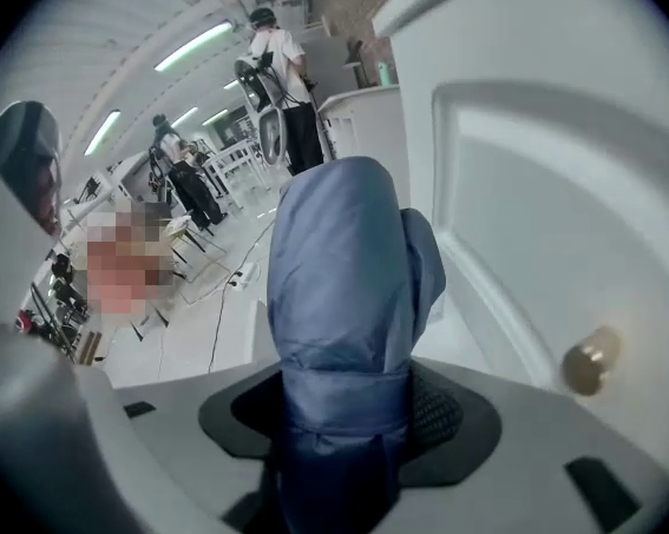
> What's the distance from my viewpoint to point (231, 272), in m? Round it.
1.39 m.
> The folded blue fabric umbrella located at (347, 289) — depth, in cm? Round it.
7 cm.
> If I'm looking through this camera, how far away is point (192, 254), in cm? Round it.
195 cm.
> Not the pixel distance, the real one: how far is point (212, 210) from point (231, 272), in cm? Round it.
153 cm.
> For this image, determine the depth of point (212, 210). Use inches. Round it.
90 in.
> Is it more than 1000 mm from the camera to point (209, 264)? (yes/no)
Yes.
